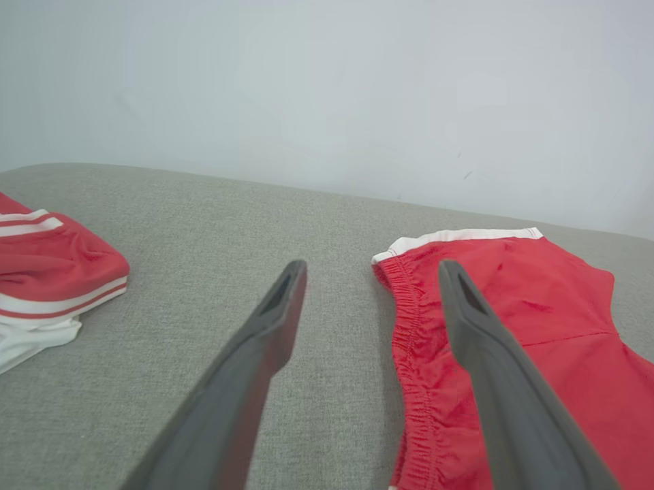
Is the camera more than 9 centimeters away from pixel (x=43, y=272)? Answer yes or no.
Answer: Yes.
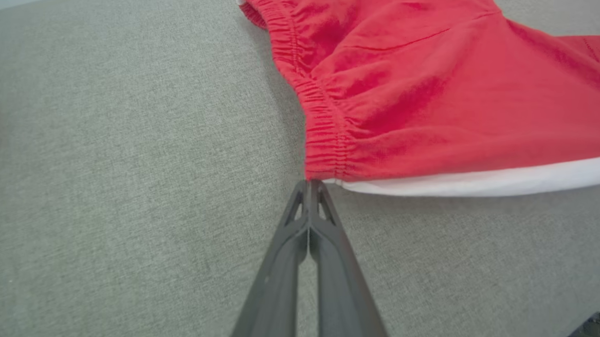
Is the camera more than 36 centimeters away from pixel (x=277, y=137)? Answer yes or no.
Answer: No.
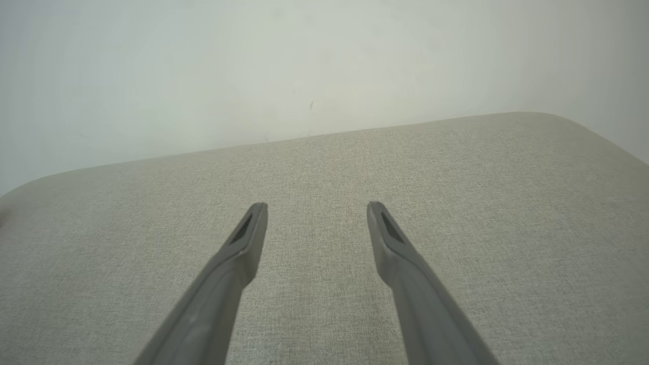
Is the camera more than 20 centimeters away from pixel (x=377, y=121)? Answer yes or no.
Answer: Yes.
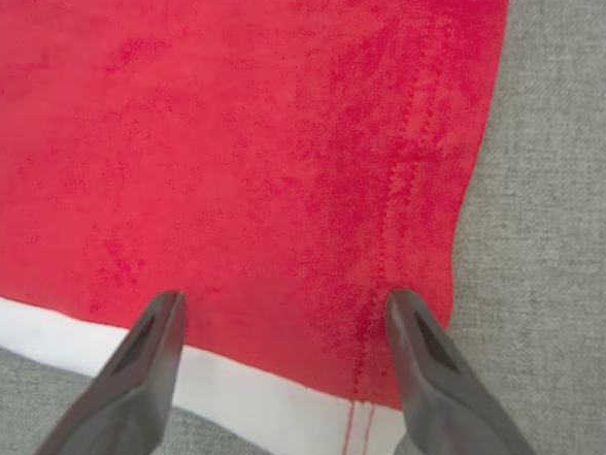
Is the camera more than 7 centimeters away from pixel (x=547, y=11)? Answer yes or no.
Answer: Yes.
